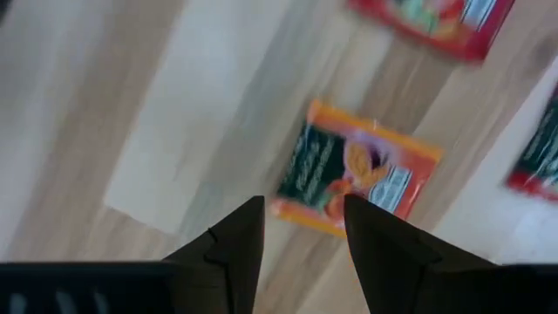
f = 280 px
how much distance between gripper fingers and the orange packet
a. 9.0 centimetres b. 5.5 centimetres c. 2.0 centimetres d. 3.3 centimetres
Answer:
b.
